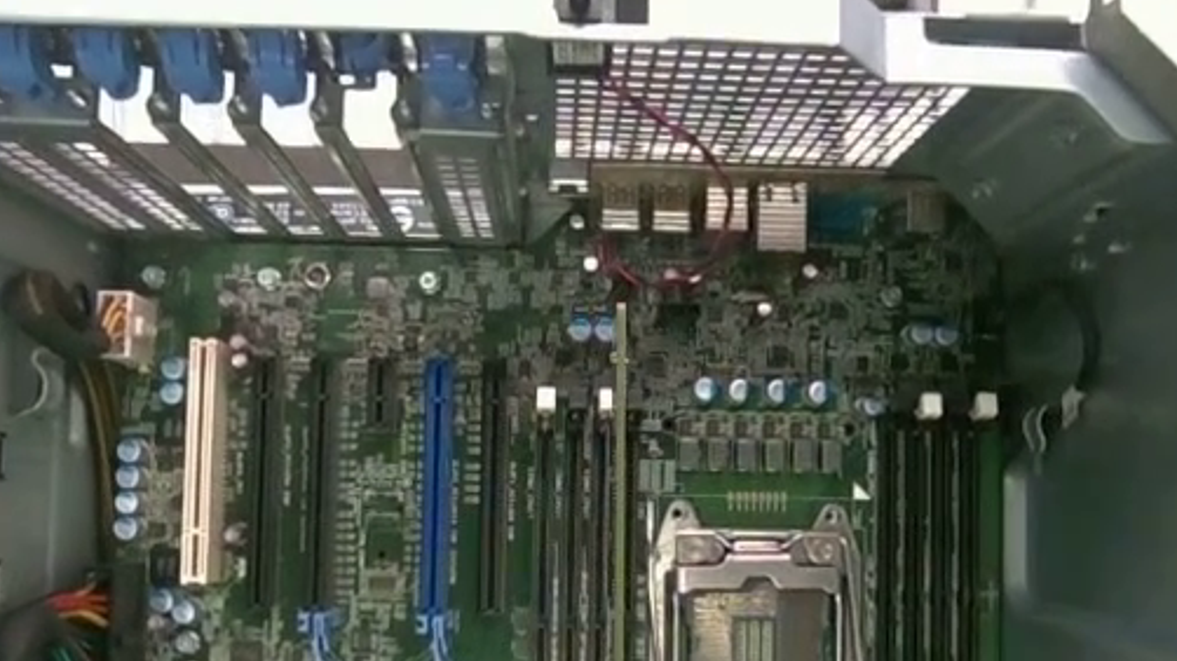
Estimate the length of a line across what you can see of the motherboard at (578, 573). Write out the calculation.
Physical size ≈ 30.5 cm
Edge pixels: (151, 603), (998, 544)
Size in pixels = √((998 − 151)² + (603 − 544)²) = 849 px
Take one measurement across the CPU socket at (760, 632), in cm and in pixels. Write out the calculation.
Physical size ≈ 7.5 cm
Edge pixels: (652, 632), (859, 632)
Size in pixels = 859 − 652 = 207 px
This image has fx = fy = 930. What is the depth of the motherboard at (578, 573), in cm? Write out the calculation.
Depth = focal length × physical size / size in pixels = 930 × 30.5 / 849 = 33.4 cm
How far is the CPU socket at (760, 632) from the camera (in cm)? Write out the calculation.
Depth = focal length × physical size / size in pixels = 930 × 7.5 / 207 = 33.7 cm
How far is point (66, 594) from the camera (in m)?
0.295
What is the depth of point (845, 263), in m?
0.341
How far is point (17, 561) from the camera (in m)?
0.283
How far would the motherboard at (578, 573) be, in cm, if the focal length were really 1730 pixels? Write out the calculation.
Depth = focal length × physical size / size in pixels = 1730 × 30.5 / 849 = 62.1 cm
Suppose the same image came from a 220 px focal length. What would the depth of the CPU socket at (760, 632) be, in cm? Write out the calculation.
Depth = focal length × physical size / size in pixels = 220 × 7.5 / 207 = 8.0 cm
